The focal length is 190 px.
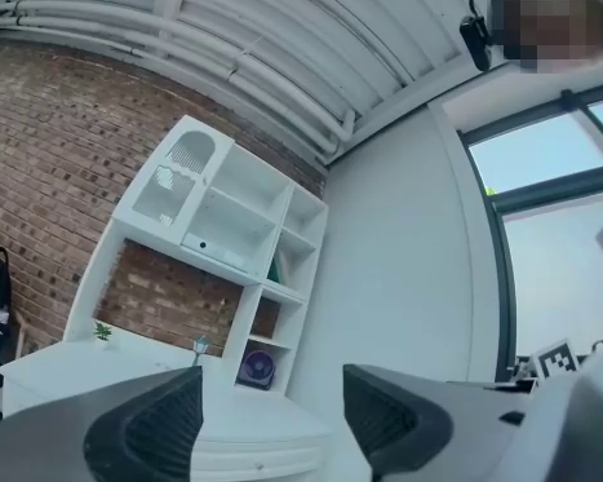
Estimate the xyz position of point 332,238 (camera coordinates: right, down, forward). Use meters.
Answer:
(0.241, -0.022, 1.526)

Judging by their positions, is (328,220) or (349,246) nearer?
(349,246)

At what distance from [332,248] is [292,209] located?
0.41m

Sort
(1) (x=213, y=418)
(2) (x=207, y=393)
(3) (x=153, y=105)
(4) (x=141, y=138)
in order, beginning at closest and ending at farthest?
(1) (x=213, y=418) → (2) (x=207, y=393) → (4) (x=141, y=138) → (3) (x=153, y=105)

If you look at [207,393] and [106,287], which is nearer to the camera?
[207,393]

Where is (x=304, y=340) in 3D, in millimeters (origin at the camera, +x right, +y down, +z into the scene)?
(27, 660, 1194)

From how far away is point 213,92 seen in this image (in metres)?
1.41

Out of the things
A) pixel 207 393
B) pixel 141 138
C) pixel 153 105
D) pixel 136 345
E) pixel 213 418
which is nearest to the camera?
pixel 213 418

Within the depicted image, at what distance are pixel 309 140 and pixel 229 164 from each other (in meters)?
0.90

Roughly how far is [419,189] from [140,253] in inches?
64.93

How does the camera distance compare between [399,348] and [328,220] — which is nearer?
[399,348]

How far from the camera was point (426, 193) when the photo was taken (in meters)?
1.06

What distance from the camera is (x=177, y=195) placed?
0.78m

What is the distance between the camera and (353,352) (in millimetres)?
913

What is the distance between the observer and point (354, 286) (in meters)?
1.14

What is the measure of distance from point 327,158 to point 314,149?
147 millimetres

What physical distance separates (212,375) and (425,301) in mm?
1093

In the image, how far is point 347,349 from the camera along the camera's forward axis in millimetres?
943

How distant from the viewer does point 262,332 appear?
43.86 inches

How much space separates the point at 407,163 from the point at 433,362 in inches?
48.45

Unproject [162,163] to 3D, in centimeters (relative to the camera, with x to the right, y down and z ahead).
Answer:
(-62.4, -37.8, 75.1)

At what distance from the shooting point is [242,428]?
0.41m

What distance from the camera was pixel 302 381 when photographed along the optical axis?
1.01 meters
